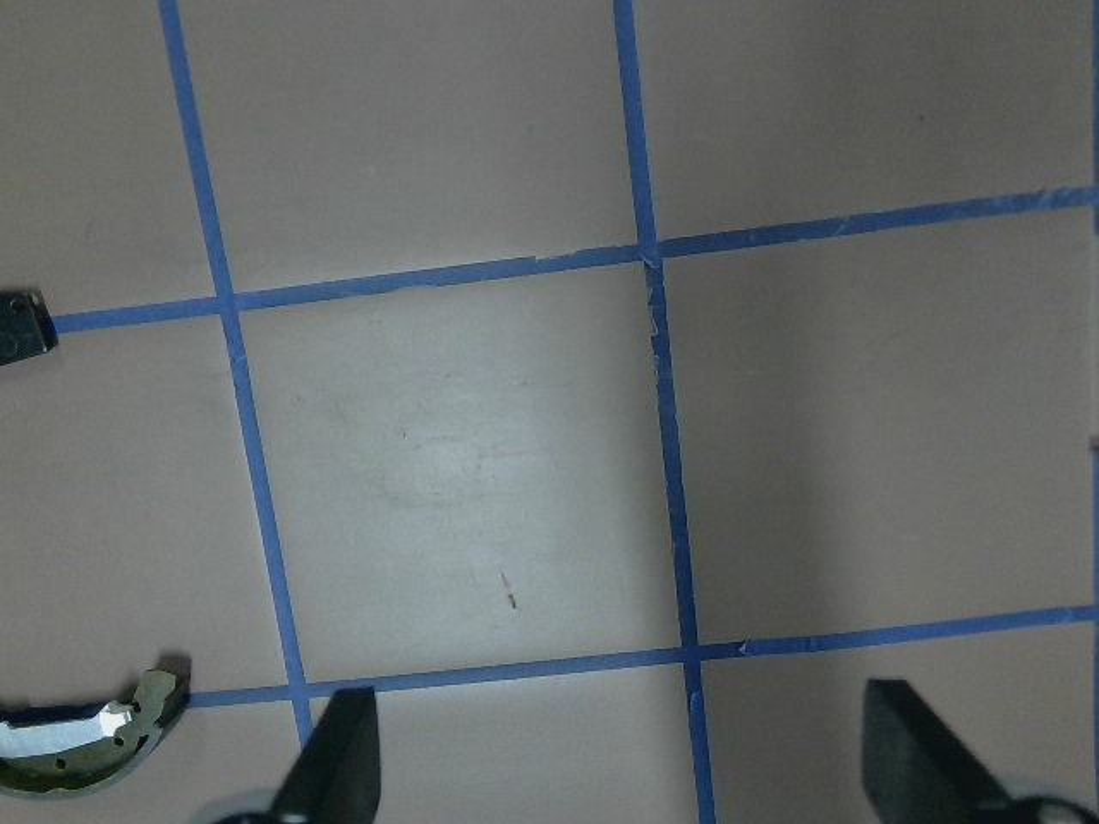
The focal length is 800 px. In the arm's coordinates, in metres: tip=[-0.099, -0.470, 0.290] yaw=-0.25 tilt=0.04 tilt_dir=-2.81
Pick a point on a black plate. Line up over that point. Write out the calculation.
Black plate: at (19, 321)
Where the gripper would land: (595, 445)
Error right in the picture ≈ -0.320 m
Error up in the picture ≈ 0.078 m
Picture right, in the arm's axes = (cos(yaw), sin(yaw)) = (cos(-0.25), sin(-0.25)) = (0.969, -0.247)
Picture up, in the arm's axes = (-sin(yaw), cos(yaw)) = (0.247, 0.969)
Move = error right × picture right + error up × picture up = -0.320 × (0.969, -0.247) + 0.078 × (0.247, 0.969) = (-0.291, 0.155) m
New position = tip + move = (-0.099, -0.470) + (-0.291, 0.155) = (-0.390, -0.315) m
Length of the move = √((-0.291)² + 0.155²) = 0.330 m
Lined up already (within 0.02 m)? 0.330 ≥ 0.02, so no
